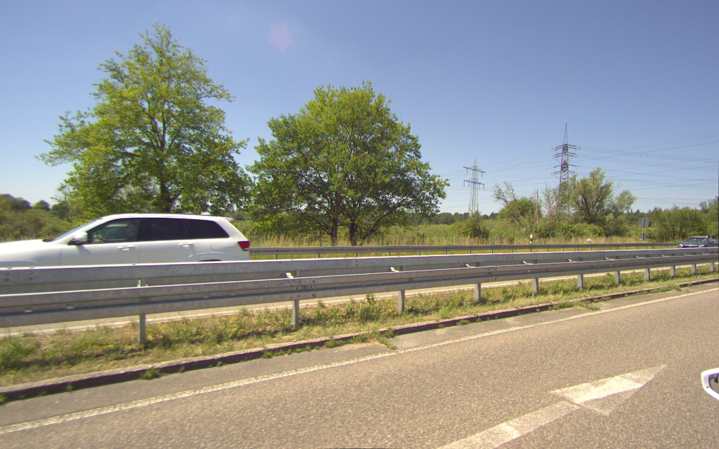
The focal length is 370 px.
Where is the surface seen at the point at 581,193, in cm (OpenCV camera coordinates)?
(3240, -476, 5451)

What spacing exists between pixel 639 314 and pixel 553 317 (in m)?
1.71

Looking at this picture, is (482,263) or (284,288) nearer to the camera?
(284,288)

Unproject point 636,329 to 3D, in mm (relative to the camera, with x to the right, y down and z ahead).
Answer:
(4218, 1506, 5673)

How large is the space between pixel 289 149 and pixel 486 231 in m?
21.7

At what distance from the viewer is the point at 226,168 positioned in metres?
19.7

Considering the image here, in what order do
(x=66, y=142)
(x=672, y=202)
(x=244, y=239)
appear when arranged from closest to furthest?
1. (x=244, y=239)
2. (x=66, y=142)
3. (x=672, y=202)

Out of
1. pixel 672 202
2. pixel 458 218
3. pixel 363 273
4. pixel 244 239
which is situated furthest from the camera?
pixel 672 202

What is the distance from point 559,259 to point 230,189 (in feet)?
61.6

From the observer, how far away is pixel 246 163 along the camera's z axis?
1005 inches

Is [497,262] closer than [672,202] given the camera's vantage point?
Yes

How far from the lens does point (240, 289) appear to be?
486 centimetres

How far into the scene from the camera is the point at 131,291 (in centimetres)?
414

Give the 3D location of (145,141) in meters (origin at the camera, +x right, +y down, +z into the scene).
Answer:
(-12.33, -4.68, 21.00)

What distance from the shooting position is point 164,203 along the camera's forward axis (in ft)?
69.8

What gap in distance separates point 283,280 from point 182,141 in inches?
924

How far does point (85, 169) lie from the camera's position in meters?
18.4

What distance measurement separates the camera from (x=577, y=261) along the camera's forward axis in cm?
912

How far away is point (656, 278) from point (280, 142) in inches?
883

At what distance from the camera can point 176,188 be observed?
2272 cm

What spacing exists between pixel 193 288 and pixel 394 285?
3085 millimetres

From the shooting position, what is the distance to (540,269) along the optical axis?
8.28 metres

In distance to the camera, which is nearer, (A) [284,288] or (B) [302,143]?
(A) [284,288]
